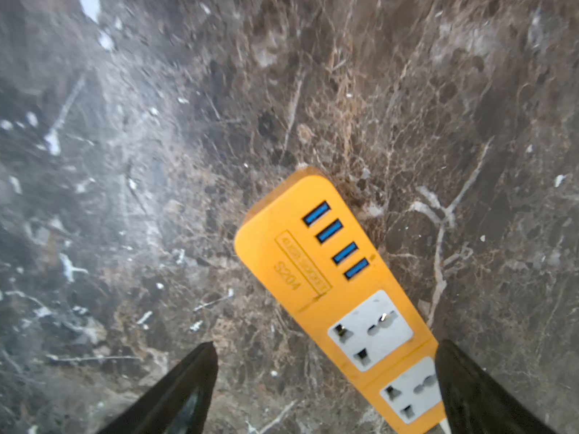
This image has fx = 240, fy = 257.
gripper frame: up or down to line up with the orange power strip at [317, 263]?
Up
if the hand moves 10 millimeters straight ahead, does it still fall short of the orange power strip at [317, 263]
Yes
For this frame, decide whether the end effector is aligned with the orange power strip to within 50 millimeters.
Yes
